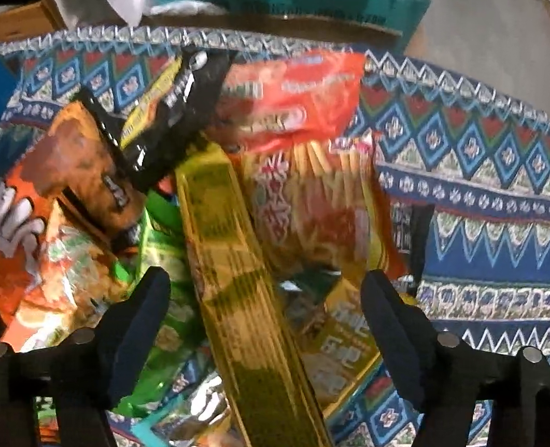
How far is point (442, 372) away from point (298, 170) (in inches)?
4.73

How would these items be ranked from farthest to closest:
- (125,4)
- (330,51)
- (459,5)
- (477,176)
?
(459,5), (125,4), (477,176), (330,51)

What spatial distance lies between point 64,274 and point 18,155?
0.495ft

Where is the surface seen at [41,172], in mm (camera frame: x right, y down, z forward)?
(-138, -27, 151)

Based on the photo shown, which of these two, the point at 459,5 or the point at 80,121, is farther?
the point at 459,5

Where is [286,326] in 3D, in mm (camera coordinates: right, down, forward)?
(5, 41, 123)

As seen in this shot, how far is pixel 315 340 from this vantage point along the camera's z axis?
0.142 m

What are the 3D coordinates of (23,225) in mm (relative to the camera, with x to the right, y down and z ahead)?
(-139, 5, 138)

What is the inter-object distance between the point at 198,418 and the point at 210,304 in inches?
3.54

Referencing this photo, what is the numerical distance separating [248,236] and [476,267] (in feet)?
0.580

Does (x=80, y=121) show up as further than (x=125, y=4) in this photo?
No

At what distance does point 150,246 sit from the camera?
145mm

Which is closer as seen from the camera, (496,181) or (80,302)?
(80,302)

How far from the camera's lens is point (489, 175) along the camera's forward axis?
0.707 ft

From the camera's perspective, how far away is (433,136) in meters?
0.222

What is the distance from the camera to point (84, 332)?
7.3 cm

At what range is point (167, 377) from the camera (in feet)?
0.496

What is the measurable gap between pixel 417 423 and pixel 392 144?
20.6 cm

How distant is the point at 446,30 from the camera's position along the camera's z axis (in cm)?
74.8

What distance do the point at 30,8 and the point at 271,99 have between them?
0.824m

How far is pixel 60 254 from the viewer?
0.460ft

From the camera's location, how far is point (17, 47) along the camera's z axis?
0.789 feet

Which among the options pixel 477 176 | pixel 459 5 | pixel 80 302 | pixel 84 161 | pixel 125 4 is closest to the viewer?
pixel 80 302
